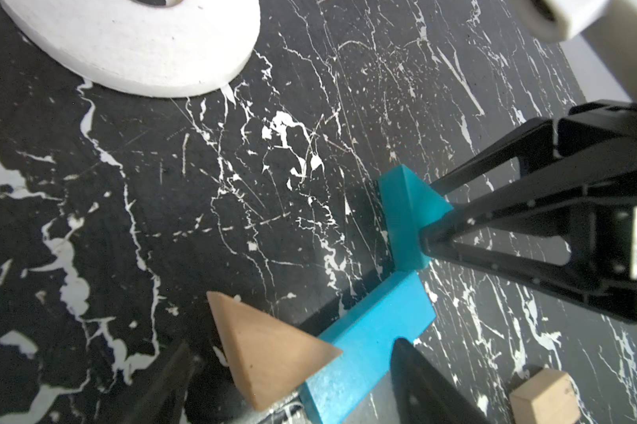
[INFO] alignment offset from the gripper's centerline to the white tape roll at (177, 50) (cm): 5.6 left; 9.2 up
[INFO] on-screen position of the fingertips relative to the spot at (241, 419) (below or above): above
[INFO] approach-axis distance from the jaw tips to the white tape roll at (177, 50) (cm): 8.5
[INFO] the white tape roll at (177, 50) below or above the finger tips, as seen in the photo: above
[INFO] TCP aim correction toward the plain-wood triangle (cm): 0.6 left; 0.2 down
